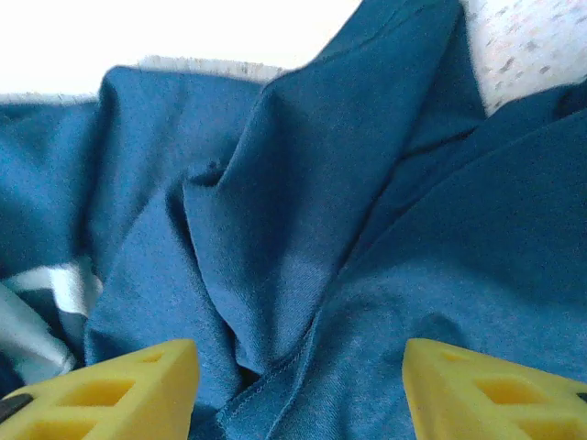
Which lies at a shorter distance from the camera: the spot at x=134, y=221 or the spot at x=141, y=390? Return JSON.
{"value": "spot at x=141, y=390"}
Camera distance of the blue cloth near x=312, y=211 in cm? Roughly is fine. Return JSON.
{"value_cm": 12}
what is distance of the spot at x=335, y=379 to the camera
Report lengths in cm. Roughly is fine. Return JSON.
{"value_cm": 13}
